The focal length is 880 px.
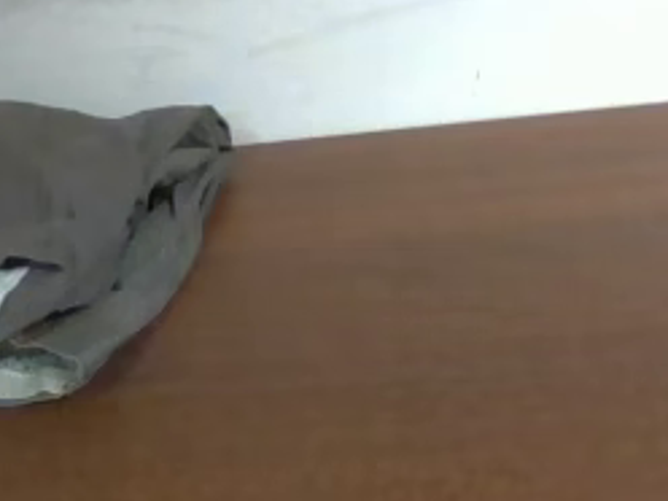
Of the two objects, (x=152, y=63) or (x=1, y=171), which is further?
(x=152, y=63)

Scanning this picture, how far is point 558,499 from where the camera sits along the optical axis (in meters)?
0.331

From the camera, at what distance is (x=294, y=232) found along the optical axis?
1.688 ft

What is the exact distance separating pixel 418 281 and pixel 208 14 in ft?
0.807

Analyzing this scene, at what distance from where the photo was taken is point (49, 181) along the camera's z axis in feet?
1.522

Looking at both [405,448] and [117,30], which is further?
[117,30]

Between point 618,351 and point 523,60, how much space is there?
0.901 ft

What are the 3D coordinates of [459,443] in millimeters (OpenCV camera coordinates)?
(48, 77, 358)

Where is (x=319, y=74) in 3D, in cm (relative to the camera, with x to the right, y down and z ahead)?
(-1.2, -12.1, 60.9)

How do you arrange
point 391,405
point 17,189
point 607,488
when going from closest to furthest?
point 607,488
point 391,405
point 17,189

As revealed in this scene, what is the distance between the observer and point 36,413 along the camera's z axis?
0.382 metres

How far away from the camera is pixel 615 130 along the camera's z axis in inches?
24.01

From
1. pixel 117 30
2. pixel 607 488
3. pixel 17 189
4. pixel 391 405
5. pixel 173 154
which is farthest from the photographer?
pixel 117 30

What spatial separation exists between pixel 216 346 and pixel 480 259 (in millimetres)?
150

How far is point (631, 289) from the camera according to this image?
445 mm

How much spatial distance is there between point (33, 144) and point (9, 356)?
6.68 inches

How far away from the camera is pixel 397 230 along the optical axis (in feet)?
1.666

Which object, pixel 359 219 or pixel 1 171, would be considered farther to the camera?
pixel 359 219

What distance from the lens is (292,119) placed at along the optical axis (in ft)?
2.045

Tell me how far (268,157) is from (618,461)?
0.335 metres

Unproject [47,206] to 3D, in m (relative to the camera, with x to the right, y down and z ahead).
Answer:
(-0.151, -0.023, 0.445)

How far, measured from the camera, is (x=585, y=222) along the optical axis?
1.657ft

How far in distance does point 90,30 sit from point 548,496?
1.380 feet
